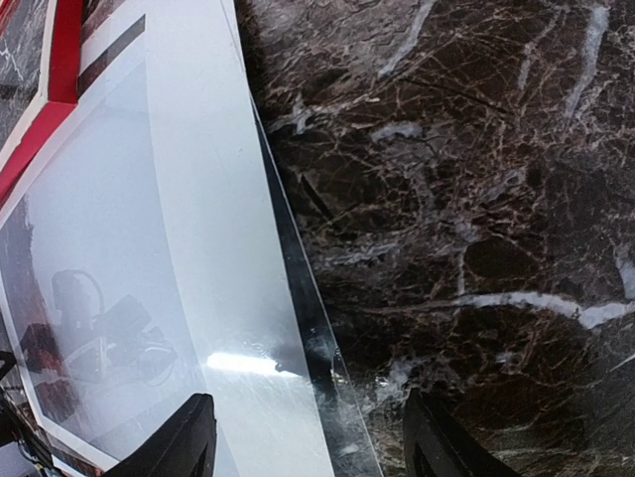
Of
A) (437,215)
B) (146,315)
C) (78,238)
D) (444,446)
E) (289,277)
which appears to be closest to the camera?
(444,446)

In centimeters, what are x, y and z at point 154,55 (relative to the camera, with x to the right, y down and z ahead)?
(-6.8, -8.1, 12.4)

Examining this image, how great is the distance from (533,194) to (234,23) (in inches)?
4.55

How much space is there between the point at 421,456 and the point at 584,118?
0.107 m

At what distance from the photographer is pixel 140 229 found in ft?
0.444

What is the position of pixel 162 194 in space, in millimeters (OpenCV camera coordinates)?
(-59, -18, 127)

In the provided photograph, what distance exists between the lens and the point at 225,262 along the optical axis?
0.119 meters

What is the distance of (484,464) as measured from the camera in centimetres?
5.4

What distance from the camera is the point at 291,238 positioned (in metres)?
0.111

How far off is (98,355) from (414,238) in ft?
0.616

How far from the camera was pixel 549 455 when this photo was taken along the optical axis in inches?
3.13

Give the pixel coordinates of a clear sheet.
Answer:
(295, 253)

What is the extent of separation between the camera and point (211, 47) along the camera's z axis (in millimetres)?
112

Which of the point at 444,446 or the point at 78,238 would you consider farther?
the point at 78,238

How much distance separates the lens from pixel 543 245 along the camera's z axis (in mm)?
79

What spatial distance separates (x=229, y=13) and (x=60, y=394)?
311mm

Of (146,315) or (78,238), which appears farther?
(78,238)

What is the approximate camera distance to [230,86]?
0.111 m
